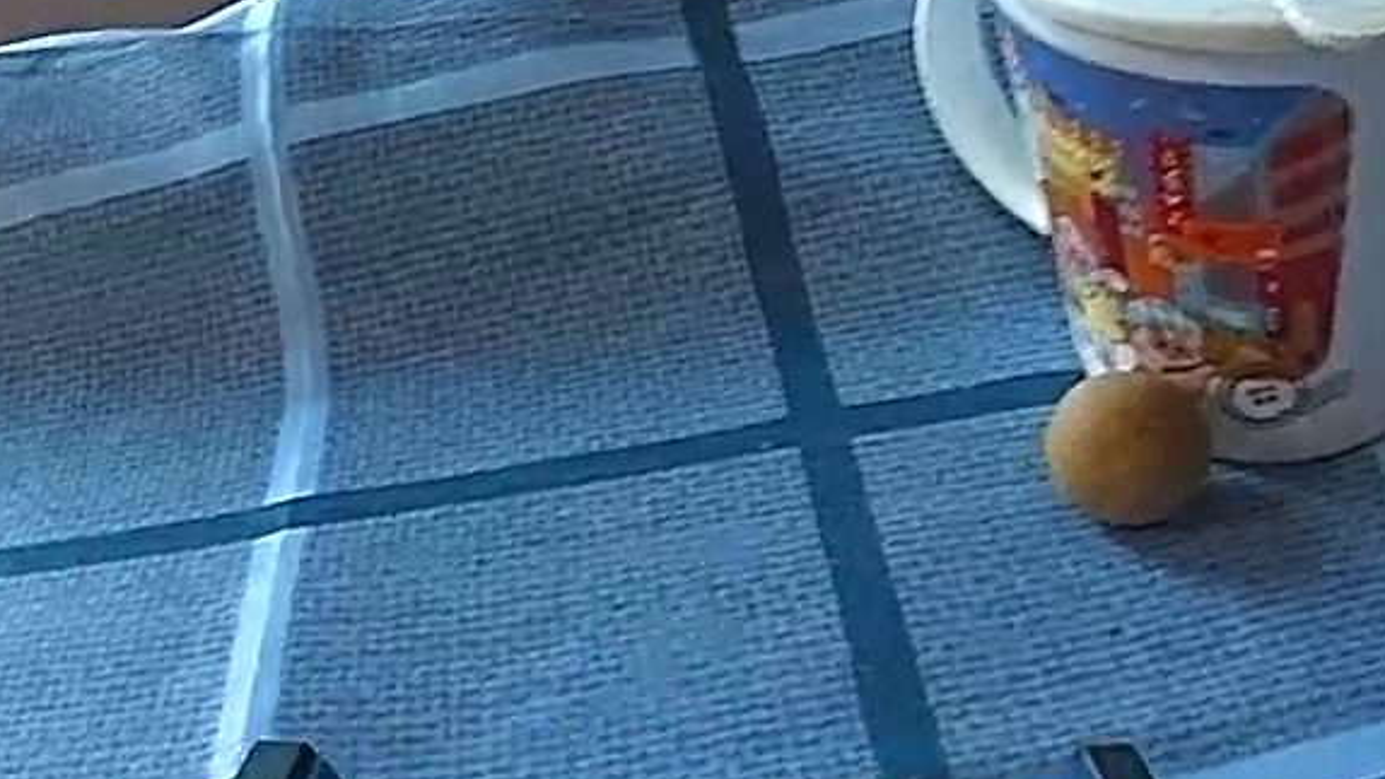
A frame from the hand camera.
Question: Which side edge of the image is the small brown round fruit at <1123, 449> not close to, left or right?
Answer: Left.

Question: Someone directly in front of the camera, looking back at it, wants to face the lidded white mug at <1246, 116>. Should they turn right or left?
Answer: Left.

